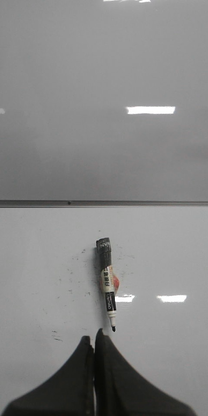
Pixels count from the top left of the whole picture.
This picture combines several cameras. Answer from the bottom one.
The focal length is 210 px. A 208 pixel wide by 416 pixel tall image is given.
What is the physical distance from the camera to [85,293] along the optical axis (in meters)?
0.341

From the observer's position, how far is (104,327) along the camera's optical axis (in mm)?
340

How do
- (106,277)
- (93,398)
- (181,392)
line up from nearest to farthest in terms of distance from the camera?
(93,398) → (106,277) → (181,392)

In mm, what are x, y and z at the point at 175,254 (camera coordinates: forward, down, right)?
(342, -92, 114)

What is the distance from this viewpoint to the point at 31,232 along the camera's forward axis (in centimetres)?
34.3

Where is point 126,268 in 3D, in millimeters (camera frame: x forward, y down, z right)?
(342, -70, 37)

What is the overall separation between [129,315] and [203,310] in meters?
0.114

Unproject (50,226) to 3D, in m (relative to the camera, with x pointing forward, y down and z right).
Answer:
(0.343, -0.141, -0.088)

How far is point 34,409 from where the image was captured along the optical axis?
0.177 feet

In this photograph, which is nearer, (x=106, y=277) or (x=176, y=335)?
(x=106, y=277)

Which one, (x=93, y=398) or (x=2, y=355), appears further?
(x=2, y=355)

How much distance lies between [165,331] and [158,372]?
0.065m

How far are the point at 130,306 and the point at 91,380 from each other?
255 millimetres

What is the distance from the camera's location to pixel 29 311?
34.0 centimetres

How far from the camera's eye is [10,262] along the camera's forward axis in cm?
34.2

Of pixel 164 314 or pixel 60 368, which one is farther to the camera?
pixel 164 314

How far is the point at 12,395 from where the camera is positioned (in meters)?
0.339

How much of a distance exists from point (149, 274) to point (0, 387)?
0.296 metres

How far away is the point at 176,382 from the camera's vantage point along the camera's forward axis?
0.339 m

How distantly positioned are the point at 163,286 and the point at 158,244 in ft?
0.225

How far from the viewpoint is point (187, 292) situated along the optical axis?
341 mm

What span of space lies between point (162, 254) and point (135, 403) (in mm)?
315

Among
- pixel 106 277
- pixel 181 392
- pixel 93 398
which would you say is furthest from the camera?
pixel 181 392
